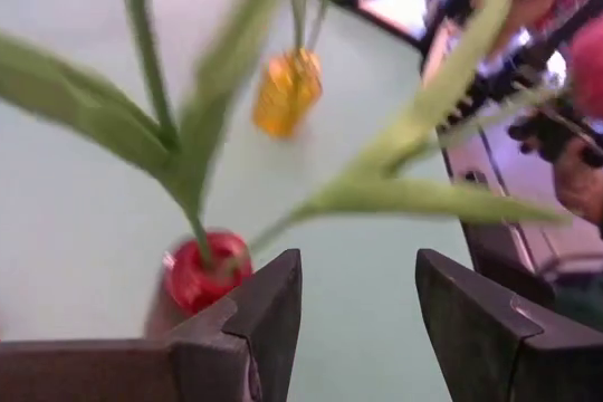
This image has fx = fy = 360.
### Which direction and how far sideways to align the fingertips with the red vase at (206, 273) (millimetres)? Just the number. Count left as positive.
75

### As viewed from the wrist camera, by how much is the red vase at (206, 273) above or below the gripper's line (millimetres)? Just the number. Use signs: + is down.
44

### How far forward along the gripper's axis does the red vase at (206, 273) sit relative to the gripper's fingertips (millimetres)? Just the number.
71

